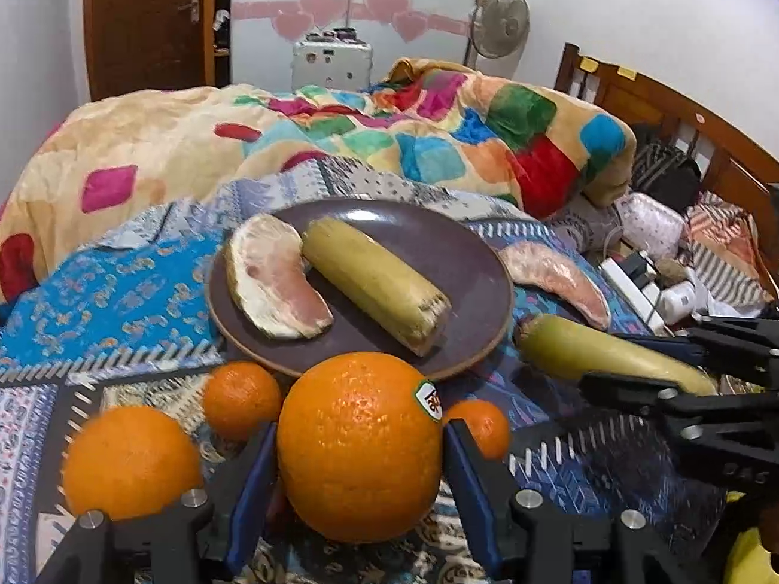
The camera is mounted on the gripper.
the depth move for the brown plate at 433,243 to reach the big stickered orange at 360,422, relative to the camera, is closer
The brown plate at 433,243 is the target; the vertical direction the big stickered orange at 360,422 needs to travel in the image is up.
